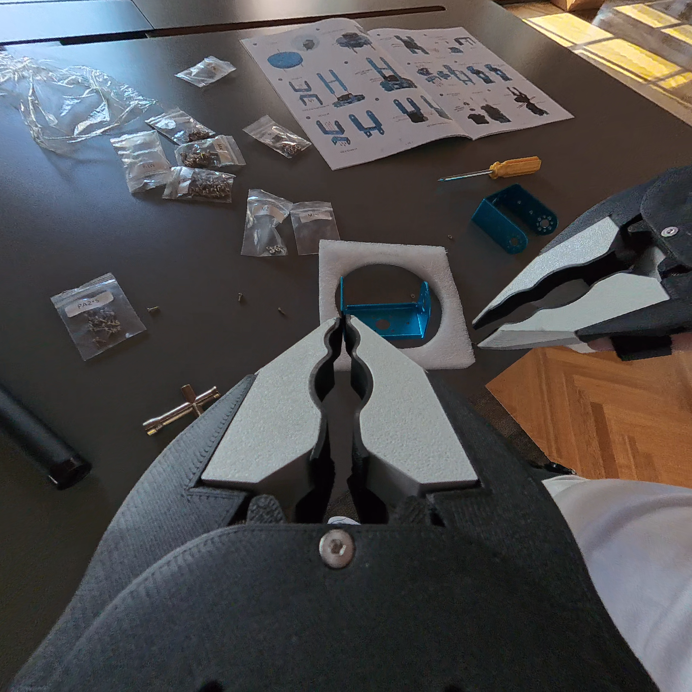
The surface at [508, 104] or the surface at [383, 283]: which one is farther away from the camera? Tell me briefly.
That's the surface at [508, 104].
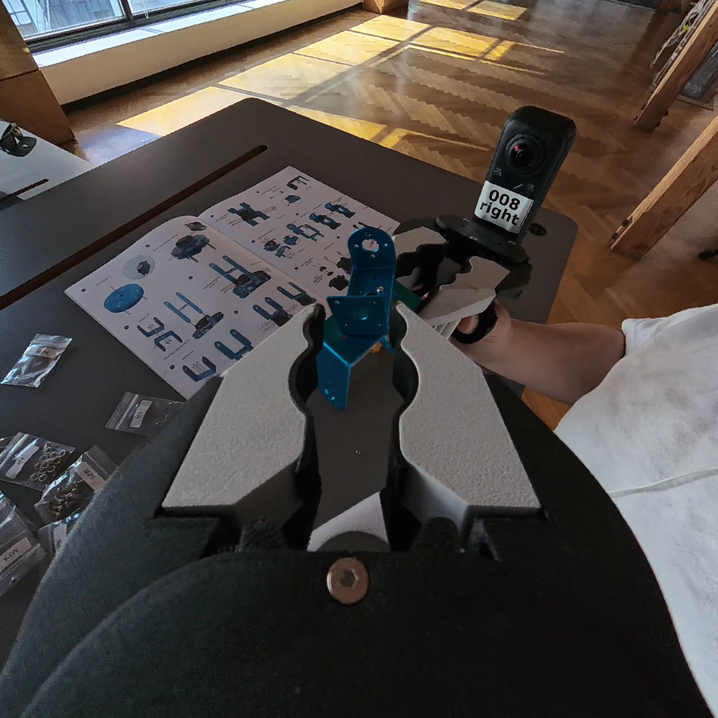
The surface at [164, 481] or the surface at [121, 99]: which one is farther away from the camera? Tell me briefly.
That's the surface at [121, 99].
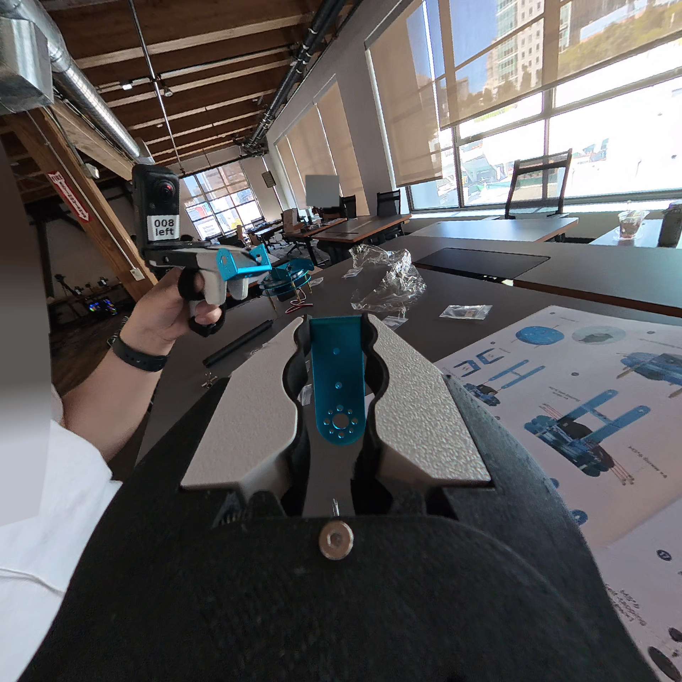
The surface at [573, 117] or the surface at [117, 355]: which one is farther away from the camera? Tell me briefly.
That's the surface at [573, 117].
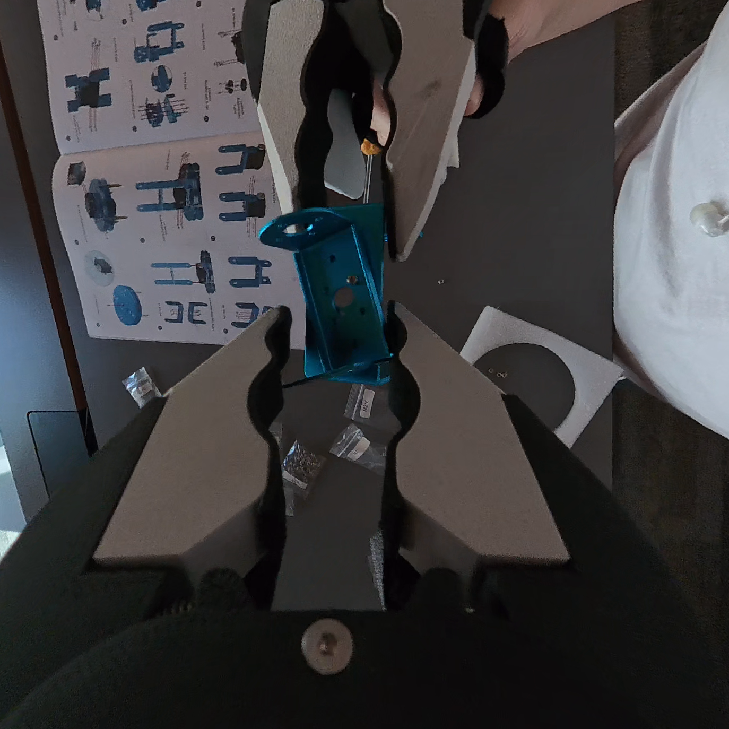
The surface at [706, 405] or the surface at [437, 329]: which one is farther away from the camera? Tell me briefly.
That's the surface at [437, 329].
